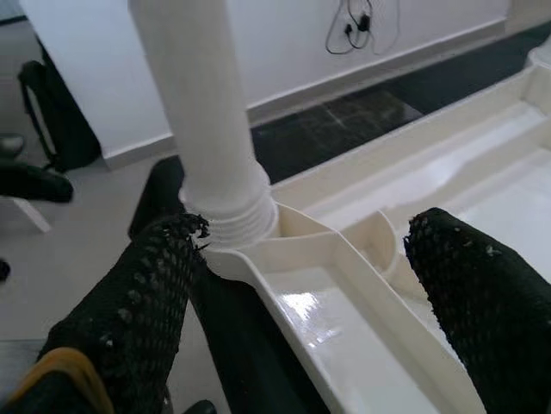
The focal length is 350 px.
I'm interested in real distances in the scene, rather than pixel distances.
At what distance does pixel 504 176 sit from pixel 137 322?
1.044 feet

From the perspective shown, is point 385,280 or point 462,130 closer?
point 385,280

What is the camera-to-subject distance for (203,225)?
0.339ft

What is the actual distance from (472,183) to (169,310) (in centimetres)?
28.4

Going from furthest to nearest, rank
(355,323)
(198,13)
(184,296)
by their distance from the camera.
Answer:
(355,323) > (198,13) > (184,296)

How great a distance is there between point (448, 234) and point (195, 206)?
0.499ft

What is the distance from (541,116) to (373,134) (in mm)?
170

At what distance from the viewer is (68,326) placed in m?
0.057

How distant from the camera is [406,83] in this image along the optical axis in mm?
424

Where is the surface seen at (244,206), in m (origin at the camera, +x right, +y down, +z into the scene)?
(-0.019, 0.001, 0.209)

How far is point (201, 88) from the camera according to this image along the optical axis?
6.36 inches

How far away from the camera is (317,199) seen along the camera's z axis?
0.283 m

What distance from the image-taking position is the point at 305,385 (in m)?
0.190

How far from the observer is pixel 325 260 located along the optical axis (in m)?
0.226

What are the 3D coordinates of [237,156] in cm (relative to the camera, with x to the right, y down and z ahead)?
(-2.2, -2.7, 19.3)

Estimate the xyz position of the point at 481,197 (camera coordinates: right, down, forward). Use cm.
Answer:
(16.3, -0.6, 27.4)

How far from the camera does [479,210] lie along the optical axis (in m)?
0.265

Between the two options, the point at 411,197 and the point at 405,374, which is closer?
the point at 405,374

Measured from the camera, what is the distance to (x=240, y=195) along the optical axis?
0.206 metres

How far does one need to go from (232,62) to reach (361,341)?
0.162 m

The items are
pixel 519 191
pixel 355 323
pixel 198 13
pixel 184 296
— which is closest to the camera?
pixel 184 296

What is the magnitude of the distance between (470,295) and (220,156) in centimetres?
14.3

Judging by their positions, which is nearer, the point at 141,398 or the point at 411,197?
the point at 141,398
